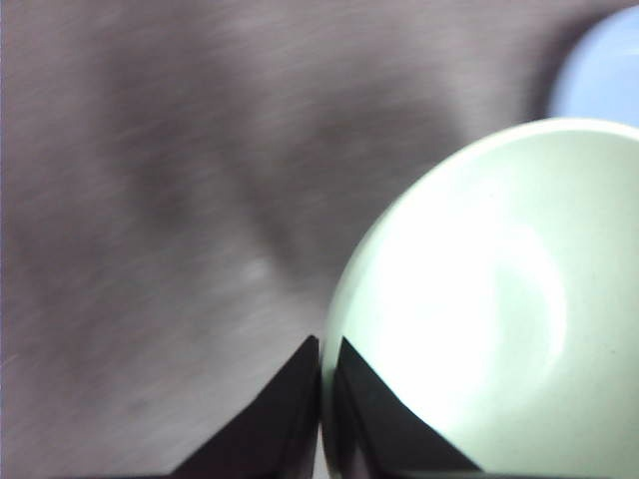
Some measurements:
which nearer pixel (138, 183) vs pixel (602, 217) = pixel (602, 217)
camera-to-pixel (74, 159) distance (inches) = 9.1
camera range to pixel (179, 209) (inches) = 9.4
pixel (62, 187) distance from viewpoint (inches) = 9.0
